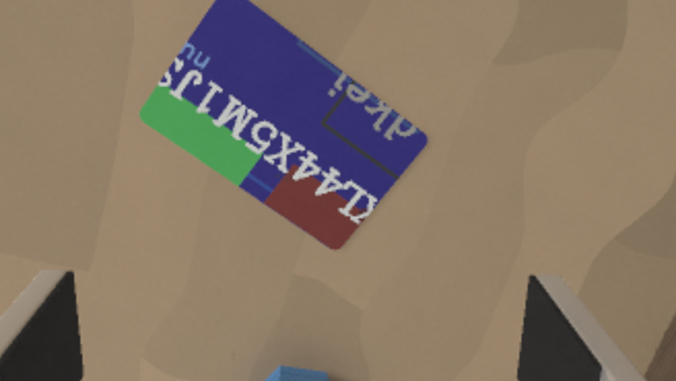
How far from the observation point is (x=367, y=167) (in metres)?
0.25

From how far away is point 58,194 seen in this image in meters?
0.25

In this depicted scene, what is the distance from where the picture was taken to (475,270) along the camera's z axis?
267 mm

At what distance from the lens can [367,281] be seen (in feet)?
0.87

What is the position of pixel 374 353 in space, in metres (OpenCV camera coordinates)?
(0.014, 0.064, 0.277)

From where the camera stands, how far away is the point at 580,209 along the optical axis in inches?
10.29

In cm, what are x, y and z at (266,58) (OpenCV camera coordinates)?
(-2.4, -4.4, 23.5)

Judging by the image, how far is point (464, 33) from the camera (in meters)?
0.24

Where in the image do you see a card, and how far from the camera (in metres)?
(281,120), 0.242 metres

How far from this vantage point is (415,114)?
0.24 metres

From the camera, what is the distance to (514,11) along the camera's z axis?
0.774ft
